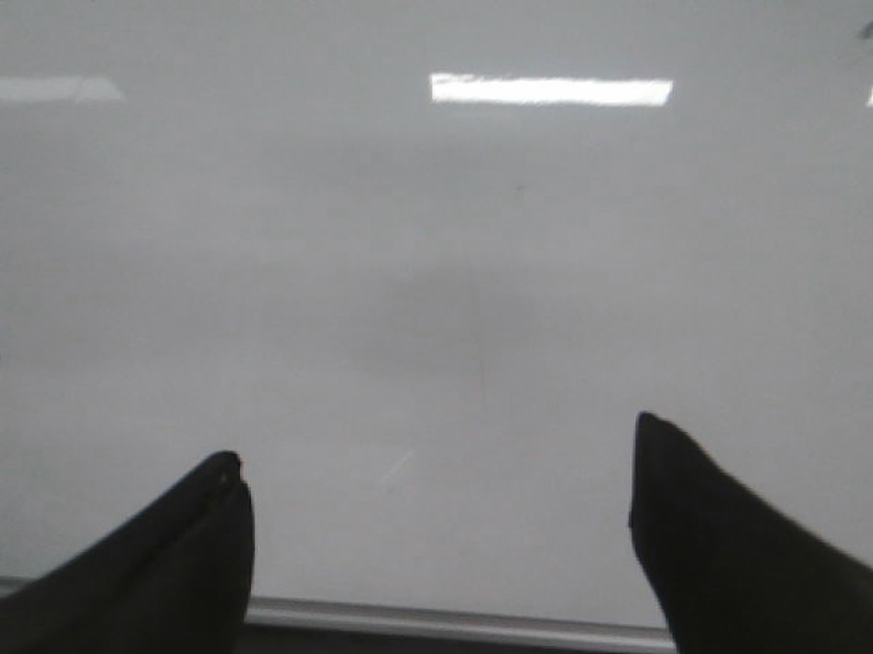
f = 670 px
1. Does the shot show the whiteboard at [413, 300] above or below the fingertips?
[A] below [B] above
B
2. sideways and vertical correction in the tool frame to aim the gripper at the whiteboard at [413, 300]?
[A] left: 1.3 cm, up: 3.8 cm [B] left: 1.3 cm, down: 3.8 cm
B
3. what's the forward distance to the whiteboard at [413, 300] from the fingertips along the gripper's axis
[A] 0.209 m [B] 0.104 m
A
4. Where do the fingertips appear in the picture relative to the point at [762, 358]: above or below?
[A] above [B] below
B
